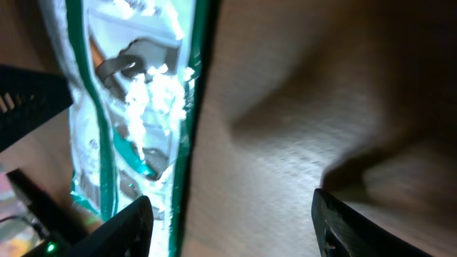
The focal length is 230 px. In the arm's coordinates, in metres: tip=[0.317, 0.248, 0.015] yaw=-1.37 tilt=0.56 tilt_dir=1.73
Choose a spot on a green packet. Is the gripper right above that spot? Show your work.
Green packet: at (129, 42)
Spot straight below the gripper: (256, 178)
Gap right in the image ≈ -0.075 m
Gap up in the image ≈ 0.062 m
Image right, in the arm's axes = (cos(yaw), sin(yaw)) = (cos(-1.37), sin(-1.37)) = (0.199, -0.980)
Image up, in the arm's axes = (-sin(yaw), cos(yaw)) = (0.980, 0.199)
Move = gap right · image right + gap up · image up = -0.075 · (0.199, -0.980) + 0.062 · (0.980, 0.199) = (0.046, 0.086) m
Goal = tip + move = (0.317, 0.248) + (0.046, 0.086) = (0.363, 0.334) m
Distance to move = √(0.046² + 0.086²) = 0.098 m
Lined up (within 0.02 m)? 0.098 ≥ 0.02, so no
